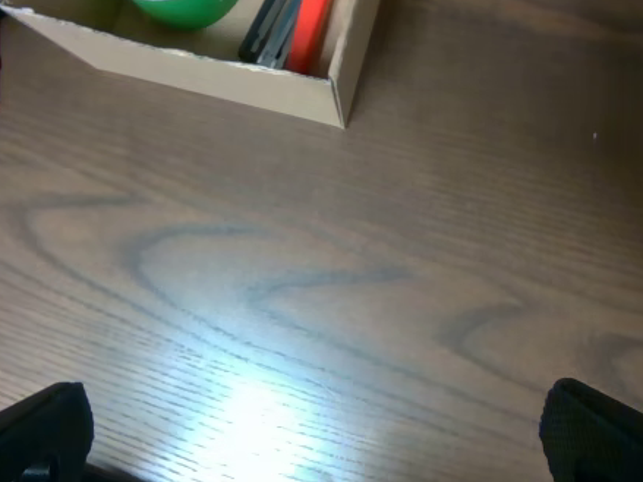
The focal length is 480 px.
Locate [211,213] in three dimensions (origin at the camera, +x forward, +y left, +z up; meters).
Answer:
(0.337, 0.078, 0.020)

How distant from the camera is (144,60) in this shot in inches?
10.99

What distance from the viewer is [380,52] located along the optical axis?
327 mm

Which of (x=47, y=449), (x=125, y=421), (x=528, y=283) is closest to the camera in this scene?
(x=47, y=449)

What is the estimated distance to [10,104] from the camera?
0.35m

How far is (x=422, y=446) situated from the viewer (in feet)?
1.05

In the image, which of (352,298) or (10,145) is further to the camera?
(10,145)

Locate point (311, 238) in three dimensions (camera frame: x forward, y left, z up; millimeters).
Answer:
(330, 7, 2)

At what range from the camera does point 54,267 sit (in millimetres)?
347

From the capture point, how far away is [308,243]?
33.0 centimetres

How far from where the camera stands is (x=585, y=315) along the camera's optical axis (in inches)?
12.32

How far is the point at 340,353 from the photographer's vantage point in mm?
327

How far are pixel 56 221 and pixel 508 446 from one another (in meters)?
0.36

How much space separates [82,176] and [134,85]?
77mm

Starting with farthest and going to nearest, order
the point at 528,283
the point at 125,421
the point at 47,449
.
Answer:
the point at 125,421
the point at 528,283
the point at 47,449

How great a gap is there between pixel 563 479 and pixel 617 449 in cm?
2.0

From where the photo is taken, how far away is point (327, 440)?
327 mm

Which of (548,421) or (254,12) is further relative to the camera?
(254,12)

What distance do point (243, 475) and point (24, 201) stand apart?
0.26m

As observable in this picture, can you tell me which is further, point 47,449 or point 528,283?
point 528,283

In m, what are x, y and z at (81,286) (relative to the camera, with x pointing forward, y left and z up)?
(0.345, 0.177, -0.033)

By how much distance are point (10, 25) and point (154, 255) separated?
0.21 m

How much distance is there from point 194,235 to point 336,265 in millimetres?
104
